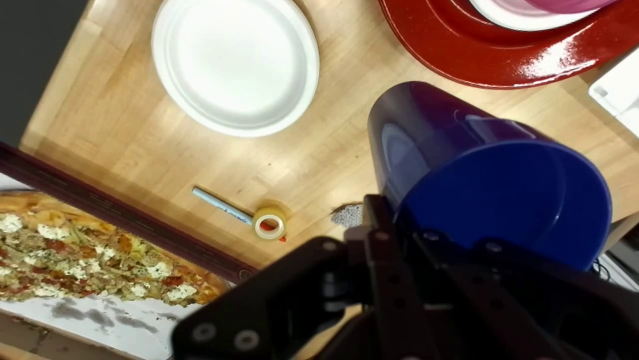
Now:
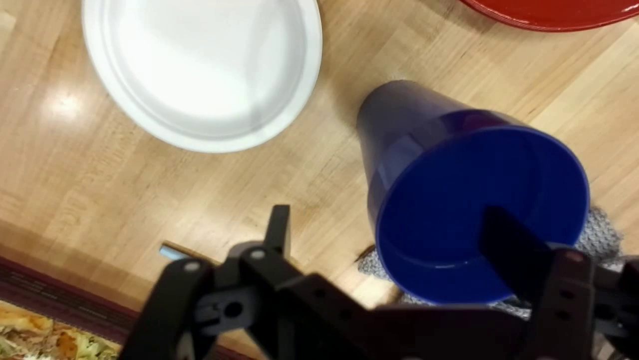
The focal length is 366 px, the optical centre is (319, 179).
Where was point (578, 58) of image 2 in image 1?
[506, 101]
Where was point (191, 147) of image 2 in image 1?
[220, 131]
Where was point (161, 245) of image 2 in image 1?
[194, 187]
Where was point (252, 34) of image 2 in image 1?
[269, 61]
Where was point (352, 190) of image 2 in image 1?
[332, 168]
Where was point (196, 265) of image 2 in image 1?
on the gripper
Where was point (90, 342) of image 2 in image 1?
[140, 243]
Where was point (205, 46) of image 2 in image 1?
[235, 65]
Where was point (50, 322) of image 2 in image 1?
[114, 227]
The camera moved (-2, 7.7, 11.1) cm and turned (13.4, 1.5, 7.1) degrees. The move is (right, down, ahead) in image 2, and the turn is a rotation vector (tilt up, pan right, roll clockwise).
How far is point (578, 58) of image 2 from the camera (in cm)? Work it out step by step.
Same point in image 1: (506, 101)
Lens distortion: small
Without the rotation = (506, 101) rotated by (-13.4, -1.5, -7.1) degrees = (484, 167)
Shift in y = 167 - 58 = 109 px
Pixels from centre = 167 - 179 = -12 px
Depth = (focal length * move down - pixels from centre * move ahead) / shift = (366 * 7.7 - (-12) * 11.1) / 109 = (2818.2 - (-133.2)) / 109 = 2951.4 / 109 = 27.1 cm
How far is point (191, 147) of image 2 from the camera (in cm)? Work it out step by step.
Same point in image 1: (220, 131)
Lens distortion: small
Without the rotation = (220, 131) rotated by (-13.4, -1.5, -7.1) degrees = (210, 230)
Shift in y = 230 - 147 = 83 px
Pixels from centre = 230 - 179 = 51 px
Depth = (focal length * move down - pixels from centre * move ahead) / shift = (366 * 7.7 - 51 * 11.1) / 83 = (2818.2 - 566.1) / 83 = 2252.1 / 83 = 27.1 cm
